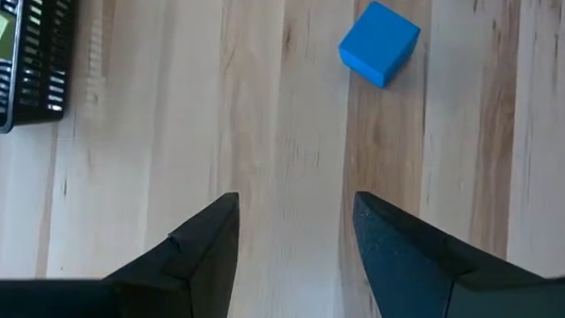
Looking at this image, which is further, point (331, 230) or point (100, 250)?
point (100, 250)

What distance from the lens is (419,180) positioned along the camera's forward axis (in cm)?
19.9

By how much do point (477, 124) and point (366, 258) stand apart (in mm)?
135

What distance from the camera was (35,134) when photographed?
0.271 metres

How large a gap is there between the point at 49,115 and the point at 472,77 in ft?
0.937

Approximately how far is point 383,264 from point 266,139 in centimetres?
14.6

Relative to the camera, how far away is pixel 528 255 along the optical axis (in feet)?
0.606

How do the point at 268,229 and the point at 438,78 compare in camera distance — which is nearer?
the point at 438,78

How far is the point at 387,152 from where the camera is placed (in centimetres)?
20.3

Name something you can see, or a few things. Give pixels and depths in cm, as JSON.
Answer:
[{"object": "blue cube", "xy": [379, 43], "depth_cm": 17.6}]

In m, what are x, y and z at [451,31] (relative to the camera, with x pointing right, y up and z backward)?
(0.096, 0.072, -0.196)

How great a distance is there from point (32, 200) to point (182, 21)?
18.9cm

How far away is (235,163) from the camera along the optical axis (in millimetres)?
227

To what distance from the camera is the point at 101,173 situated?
10.01 inches

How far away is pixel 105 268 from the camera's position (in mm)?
252

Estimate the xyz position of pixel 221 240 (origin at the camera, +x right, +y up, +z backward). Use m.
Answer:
(-0.014, -0.019, -0.080)

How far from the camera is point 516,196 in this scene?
0.186m

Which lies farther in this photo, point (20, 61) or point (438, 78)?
point (20, 61)
